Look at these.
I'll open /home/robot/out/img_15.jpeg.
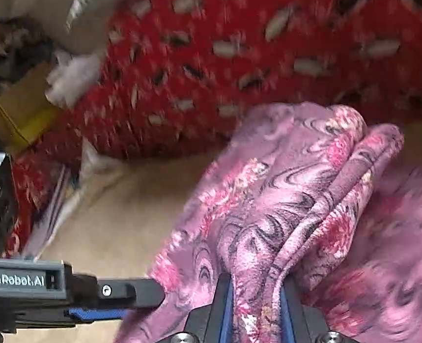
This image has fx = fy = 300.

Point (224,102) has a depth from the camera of 417 mm.
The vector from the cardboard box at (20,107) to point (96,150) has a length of 428 mm.
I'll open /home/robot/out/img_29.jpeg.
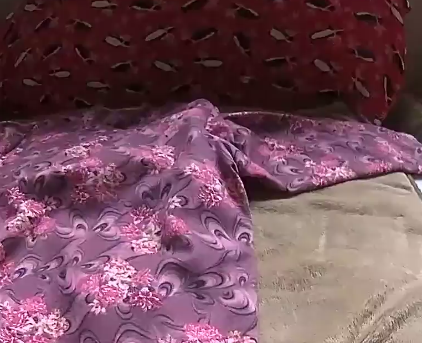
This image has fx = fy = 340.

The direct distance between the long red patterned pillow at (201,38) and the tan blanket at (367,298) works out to 502 mm.
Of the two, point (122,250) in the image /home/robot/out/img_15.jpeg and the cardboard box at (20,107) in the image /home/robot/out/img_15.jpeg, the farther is the cardboard box at (20,107) in the image /home/robot/out/img_15.jpeg.
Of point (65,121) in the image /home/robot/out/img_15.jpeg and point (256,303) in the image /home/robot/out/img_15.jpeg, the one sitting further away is point (65,121) in the image /home/robot/out/img_15.jpeg.
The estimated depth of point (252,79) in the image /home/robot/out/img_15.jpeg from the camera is 367 mm.
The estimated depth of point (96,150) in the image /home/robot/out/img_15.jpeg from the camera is 697 mm.
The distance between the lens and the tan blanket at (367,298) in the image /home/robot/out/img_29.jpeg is 235 mm.
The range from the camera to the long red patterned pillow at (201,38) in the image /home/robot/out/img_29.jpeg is 580 mm.
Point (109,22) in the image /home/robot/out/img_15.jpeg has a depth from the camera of 419 mm.
